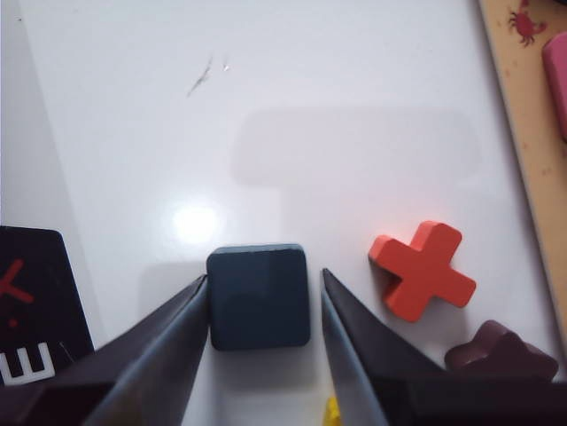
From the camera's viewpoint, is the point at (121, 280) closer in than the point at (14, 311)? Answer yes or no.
yes
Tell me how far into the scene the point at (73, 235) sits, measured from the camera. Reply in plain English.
The range from the camera to the point at (73, 235) is 189 mm.
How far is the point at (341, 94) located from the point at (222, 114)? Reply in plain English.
The direct distance between the point at (341, 94) and the point at (222, 114) works out to 44 mm.
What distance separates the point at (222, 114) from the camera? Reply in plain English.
From the viewpoint of this photo, the point at (222, 114) is 146 mm away.
